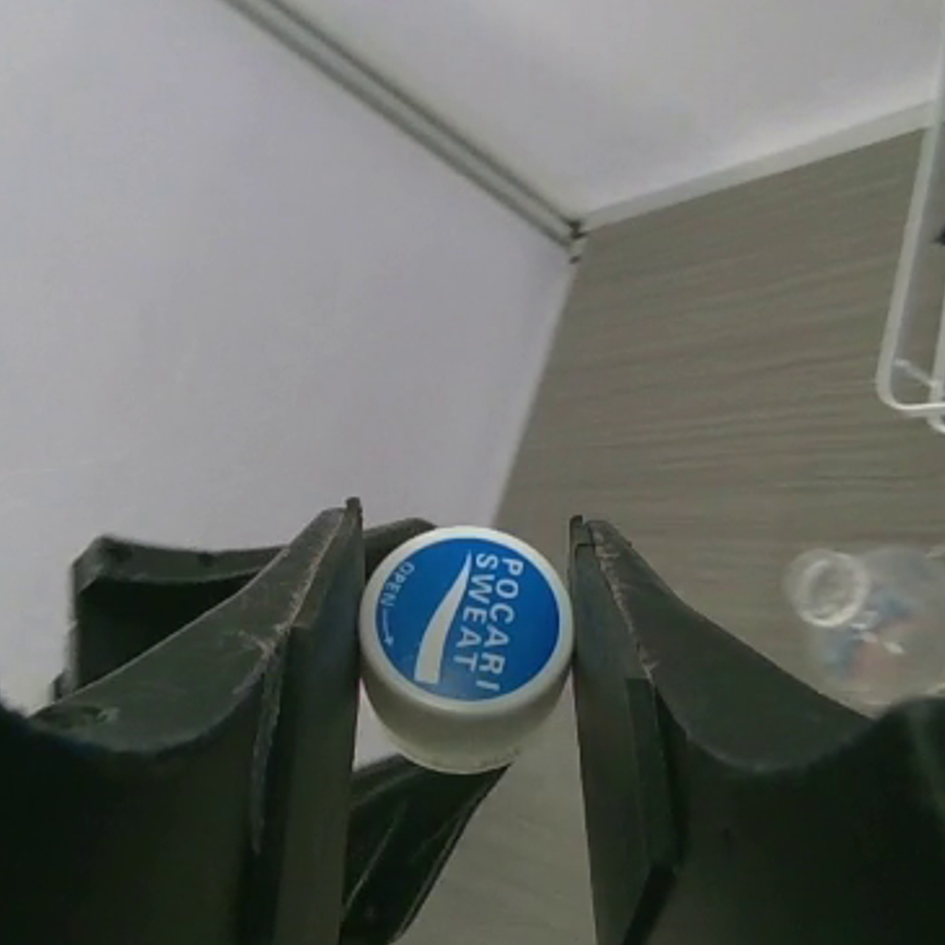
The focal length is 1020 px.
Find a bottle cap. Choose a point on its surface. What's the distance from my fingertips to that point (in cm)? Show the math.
Where the fingertips would meet: pixel (471, 546), depth ≈ 14.9 cm
Bottle cap: pixel (467, 612), depth ≈ 13.2 cm
Ahead = object depth − fingertip depth = 13.2 − 14.9 = -1.7 cm
Right of the fingertips ≈ 0.0 cm
Down from the fingertips ≈ 0.7 cm
Distance = √(ahead² + right² + down²) = √((-1.7)² + 0.0² + 0.7²) = 1.8 cm
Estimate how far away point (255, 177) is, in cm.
87.6
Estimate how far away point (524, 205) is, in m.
1.041
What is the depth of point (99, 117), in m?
0.798
